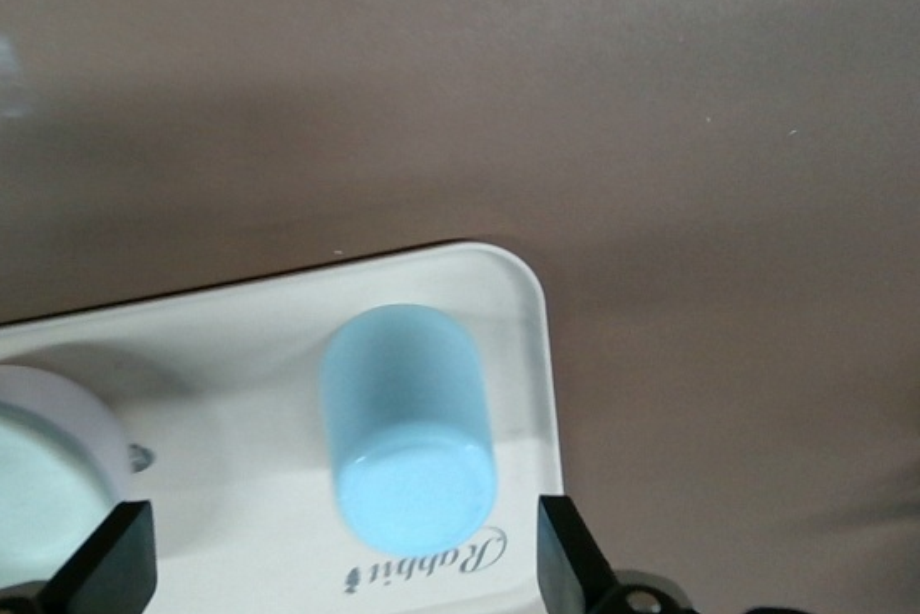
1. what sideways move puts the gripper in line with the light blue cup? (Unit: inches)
Right 0.6 inches
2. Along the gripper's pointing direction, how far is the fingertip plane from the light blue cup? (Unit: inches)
2.2 inches
